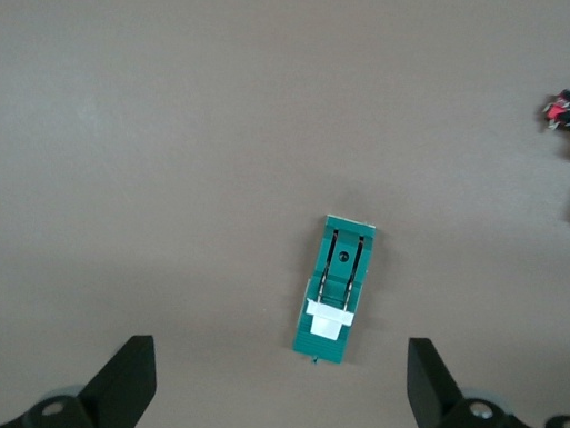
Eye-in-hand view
In the real scene, the surface at (497, 355) and the surface at (353, 347) are separated by 127 millimetres, point to point.
The camera sees the surface at (518, 362) at a depth of 372 millimetres.
In camera coordinates, the surface at (371, 276) has a depth of 387 millimetres.
Measured from the camera, the surface at (251, 300) is 397 millimetres away.
